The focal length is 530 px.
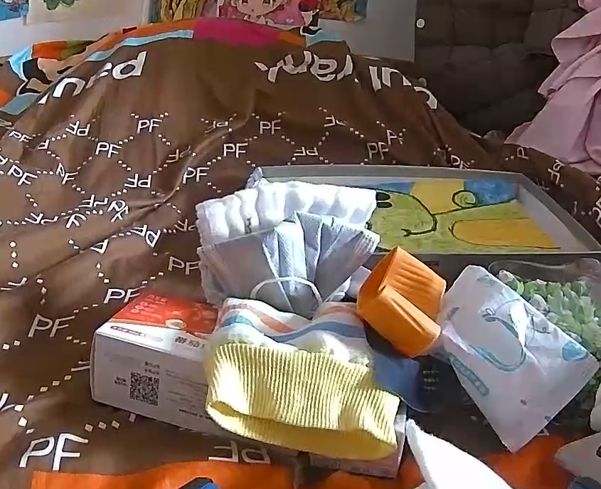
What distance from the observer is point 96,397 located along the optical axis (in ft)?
0.959

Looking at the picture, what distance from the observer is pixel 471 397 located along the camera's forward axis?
11.68 inches

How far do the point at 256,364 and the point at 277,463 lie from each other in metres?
0.054

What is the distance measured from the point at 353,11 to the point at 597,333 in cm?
118.0

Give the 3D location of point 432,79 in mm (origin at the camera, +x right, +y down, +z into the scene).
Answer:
(251, -341, 1020)

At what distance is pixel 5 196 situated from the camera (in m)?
0.494

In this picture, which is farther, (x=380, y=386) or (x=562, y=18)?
(x=562, y=18)

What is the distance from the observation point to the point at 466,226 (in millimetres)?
602

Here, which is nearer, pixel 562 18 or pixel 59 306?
pixel 59 306

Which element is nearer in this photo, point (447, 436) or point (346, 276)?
point (447, 436)

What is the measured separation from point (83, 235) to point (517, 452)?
42.6 centimetres

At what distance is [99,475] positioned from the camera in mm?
228

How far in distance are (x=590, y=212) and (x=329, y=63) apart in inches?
19.95

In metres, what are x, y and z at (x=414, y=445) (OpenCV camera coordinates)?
(0.051, 0.091, 0.225)

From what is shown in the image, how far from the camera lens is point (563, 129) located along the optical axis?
682 mm

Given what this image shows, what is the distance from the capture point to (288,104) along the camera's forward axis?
794mm

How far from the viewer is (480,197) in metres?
0.675
